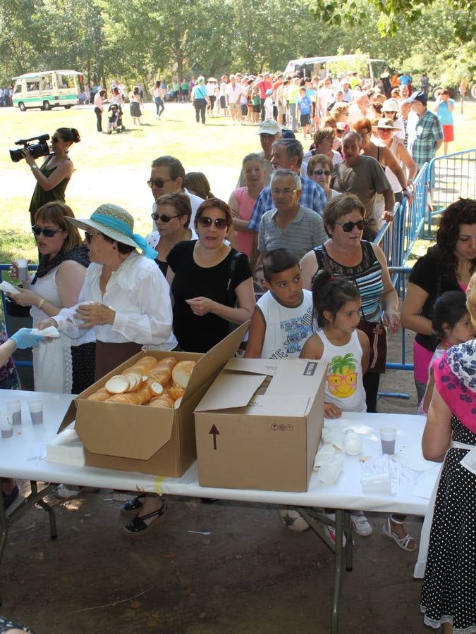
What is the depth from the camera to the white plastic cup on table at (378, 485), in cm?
287.9
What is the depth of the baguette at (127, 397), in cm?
294.1
